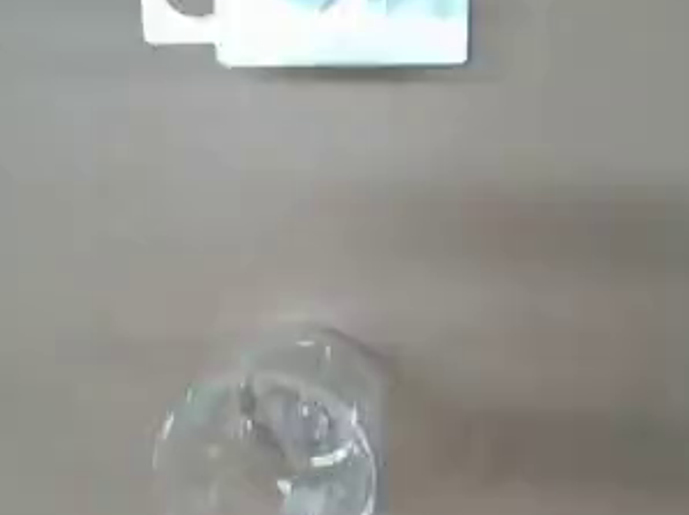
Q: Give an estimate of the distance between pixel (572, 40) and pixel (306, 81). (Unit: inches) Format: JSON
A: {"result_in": 4.2}
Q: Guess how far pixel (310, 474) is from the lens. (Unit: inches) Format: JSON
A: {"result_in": 14.8}
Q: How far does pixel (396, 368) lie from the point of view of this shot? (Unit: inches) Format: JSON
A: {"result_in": 15.3}
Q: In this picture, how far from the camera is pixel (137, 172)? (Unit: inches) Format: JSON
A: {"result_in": 15.5}
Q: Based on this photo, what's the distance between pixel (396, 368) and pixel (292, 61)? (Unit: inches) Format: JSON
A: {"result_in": 5.3}
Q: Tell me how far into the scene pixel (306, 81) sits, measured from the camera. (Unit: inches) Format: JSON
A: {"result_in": 15.0}
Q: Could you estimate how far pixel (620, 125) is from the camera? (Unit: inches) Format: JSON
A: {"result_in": 14.4}
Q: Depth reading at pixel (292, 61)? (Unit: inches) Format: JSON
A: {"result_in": 14.9}
